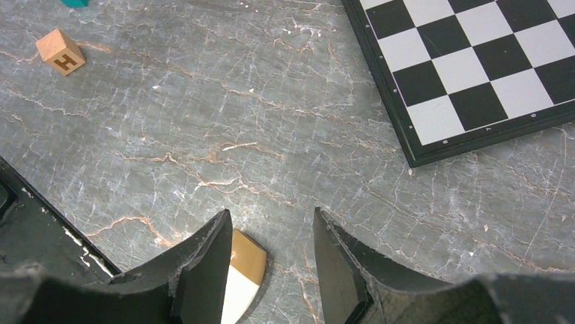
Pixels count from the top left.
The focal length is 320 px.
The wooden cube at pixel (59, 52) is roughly 4 cm across.
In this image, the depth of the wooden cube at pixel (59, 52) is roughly 34 cm.
